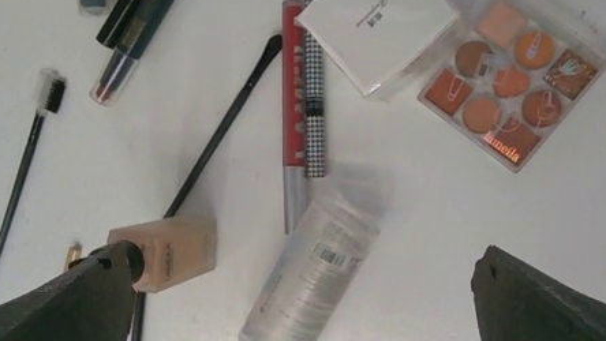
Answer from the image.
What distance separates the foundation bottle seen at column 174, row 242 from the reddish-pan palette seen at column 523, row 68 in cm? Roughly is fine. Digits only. 20
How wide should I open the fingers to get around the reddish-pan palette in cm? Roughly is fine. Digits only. 8
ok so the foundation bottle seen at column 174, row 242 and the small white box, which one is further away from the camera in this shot foundation bottle
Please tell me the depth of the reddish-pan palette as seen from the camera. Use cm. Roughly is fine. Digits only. 29
